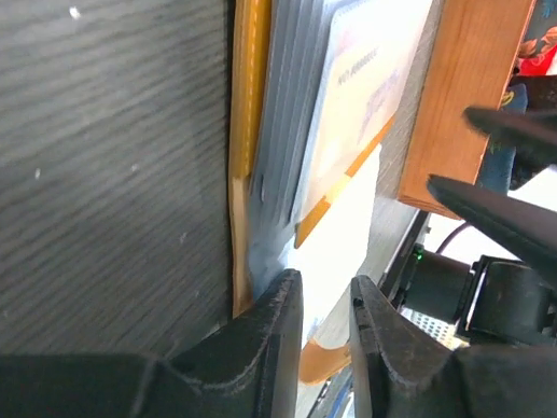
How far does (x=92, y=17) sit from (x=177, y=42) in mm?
18

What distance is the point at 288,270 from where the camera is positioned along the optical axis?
13.7 cm

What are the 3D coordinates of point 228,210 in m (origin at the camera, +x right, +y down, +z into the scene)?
(-0.011, 0.001, 0.114)

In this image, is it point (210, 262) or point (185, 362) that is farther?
point (210, 262)

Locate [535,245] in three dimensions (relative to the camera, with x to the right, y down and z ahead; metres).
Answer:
(0.084, 0.012, 0.143)

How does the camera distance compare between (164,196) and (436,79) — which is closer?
(164,196)

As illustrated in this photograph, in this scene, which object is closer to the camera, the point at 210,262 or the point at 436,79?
the point at 210,262

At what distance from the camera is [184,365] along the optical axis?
3.08 inches

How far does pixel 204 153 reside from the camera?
0.319ft

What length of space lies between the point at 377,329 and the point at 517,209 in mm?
101

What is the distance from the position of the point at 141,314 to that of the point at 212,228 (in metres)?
0.025

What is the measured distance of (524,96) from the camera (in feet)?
0.926

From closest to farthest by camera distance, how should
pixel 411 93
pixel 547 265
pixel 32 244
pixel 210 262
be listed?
1. pixel 32 244
2. pixel 210 262
3. pixel 547 265
4. pixel 411 93

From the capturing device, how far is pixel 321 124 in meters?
0.100

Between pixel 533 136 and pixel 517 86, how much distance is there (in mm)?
181

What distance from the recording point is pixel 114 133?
0.074 m

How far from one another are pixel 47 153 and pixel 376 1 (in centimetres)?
7.6

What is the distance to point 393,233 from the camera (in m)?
0.376

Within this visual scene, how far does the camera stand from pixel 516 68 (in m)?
0.355

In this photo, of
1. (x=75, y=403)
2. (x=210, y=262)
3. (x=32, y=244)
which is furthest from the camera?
(x=210, y=262)

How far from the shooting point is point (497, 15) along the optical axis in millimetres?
257

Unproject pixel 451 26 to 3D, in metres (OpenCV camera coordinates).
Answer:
(0.104, -0.109, 0.271)
